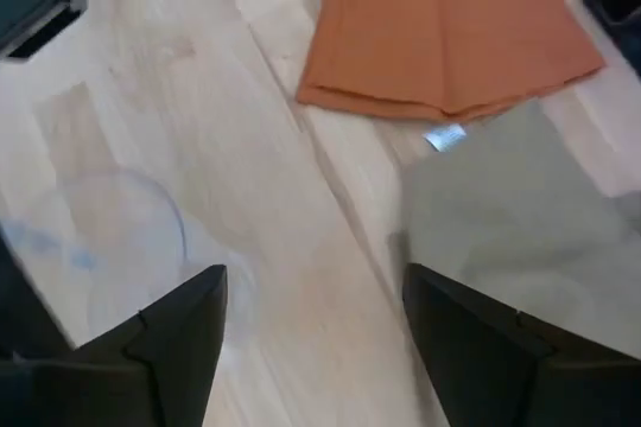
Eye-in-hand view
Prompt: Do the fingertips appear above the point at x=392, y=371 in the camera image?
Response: yes

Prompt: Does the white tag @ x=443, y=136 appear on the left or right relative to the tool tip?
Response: right

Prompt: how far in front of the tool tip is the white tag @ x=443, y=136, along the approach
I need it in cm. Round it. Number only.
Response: 18

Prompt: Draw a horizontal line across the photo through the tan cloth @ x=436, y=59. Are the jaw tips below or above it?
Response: below

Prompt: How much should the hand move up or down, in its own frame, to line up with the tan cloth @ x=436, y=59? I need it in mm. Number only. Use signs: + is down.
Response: -68

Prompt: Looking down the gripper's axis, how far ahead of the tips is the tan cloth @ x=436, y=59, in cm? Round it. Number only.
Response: 20

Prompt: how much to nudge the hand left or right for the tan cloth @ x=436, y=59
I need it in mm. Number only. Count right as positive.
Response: 99

